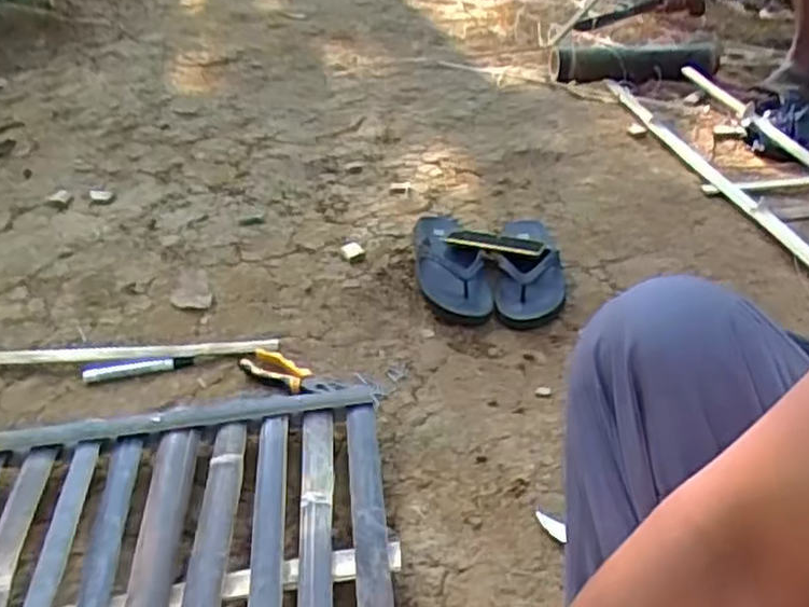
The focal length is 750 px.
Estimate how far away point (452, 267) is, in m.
1.178
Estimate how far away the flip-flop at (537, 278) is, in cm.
119.5
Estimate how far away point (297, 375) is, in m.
1.000
